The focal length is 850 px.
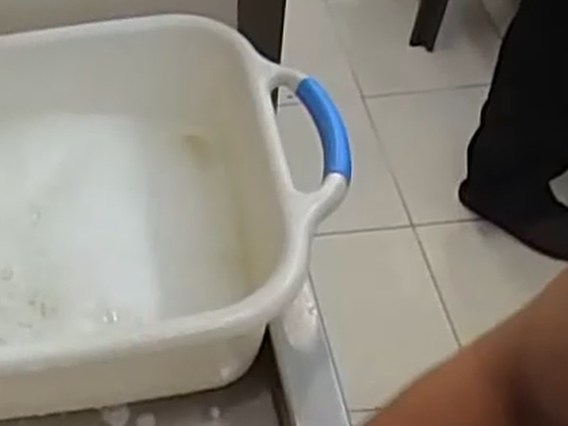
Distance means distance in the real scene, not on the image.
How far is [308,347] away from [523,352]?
0.861ft

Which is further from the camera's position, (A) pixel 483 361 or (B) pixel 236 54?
(B) pixel 236 54

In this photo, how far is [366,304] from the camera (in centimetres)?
177.7

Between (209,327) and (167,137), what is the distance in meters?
0.283

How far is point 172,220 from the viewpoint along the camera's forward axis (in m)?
0.716

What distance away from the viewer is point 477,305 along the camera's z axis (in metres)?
1.810

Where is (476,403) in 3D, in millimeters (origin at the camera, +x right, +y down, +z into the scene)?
(88, 89, 434)

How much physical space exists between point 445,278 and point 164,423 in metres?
1.241

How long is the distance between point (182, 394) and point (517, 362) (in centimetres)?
30.0

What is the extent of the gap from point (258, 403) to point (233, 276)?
0.339 ft

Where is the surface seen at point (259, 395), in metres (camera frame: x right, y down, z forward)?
(-0.022, 0.145, 0.698)

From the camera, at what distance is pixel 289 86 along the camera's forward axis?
670mm

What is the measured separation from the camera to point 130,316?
641 millimetres

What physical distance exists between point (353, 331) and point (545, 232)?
1.627 feet

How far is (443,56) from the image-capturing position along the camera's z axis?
219.6 centimetres

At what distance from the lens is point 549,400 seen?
42.1 centimetres

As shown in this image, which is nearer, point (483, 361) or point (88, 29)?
point (483, 361)

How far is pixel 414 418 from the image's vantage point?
1.492 ft

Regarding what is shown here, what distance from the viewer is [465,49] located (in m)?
2.243

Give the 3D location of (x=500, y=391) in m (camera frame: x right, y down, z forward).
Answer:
(0.098, 0.082, 0.429)
